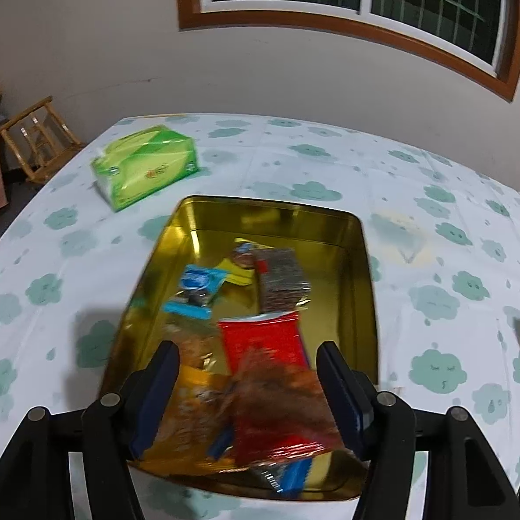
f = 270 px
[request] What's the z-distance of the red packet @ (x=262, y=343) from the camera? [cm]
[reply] Approx. 18.1 cm
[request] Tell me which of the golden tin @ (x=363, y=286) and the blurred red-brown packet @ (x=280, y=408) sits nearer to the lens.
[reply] The blurred red-brown packet
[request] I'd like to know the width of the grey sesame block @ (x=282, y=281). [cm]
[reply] Approx. 3.8 cm
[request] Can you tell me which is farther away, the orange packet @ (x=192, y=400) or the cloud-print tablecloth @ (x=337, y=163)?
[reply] The cloud-print tablecloth
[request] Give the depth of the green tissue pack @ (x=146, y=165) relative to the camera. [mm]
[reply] Approx. 305 mm
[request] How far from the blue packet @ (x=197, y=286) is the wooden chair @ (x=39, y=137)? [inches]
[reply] Approx. 65.0 in
